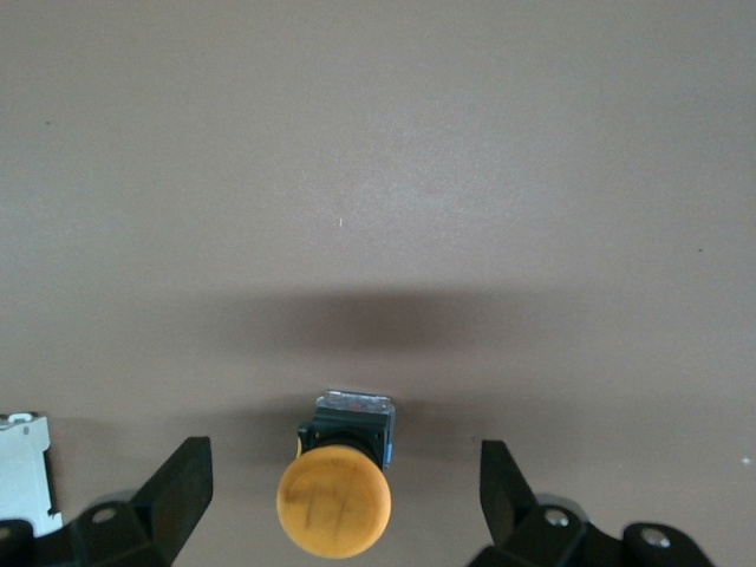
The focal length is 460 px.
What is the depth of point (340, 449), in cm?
15.8
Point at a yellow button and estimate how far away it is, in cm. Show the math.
Pixel: (334, 495)
Endpoints: (293, 462), (374, 542)
Size in pixels = sqrt((374 - 293)^2 + (542 - 462)^2) = 114 px
Physical size: about 3.8 cm
Depth = focal length * physical size / size in pixels = 460 * 3.8 / 114 = 15.3 cm
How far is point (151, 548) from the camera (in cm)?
9.0
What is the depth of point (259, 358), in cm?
22.9
